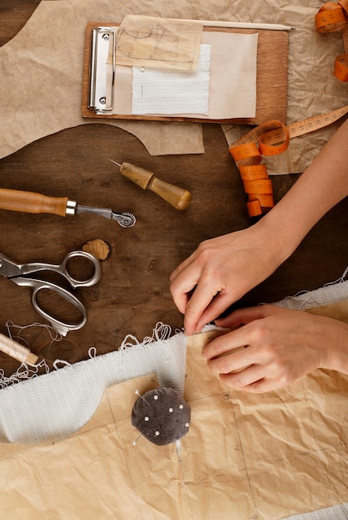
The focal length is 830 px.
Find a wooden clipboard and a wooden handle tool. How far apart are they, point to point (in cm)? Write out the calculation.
Wooden clipboard: at (265, 80), depth ~ 105.4 cm
Wooden handle tool: at (156, 185), depth ~ 102.0 cm
Gap across the image ~ 19.4 cm
Depth gap = 105.4 - 102.0 = 3.4 cm
Total distance = sqrt(gap across the image**2 + depth gap**2) = sqrt(19.4**2 + 3.4**2) = 19.7 cm
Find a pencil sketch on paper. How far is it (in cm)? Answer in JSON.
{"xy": [158, 43], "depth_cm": 104.2}
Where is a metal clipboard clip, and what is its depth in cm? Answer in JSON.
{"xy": [101, 70], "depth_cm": 103.4}
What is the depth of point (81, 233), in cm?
103.2
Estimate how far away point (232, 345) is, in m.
0.980
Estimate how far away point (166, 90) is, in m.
1.045
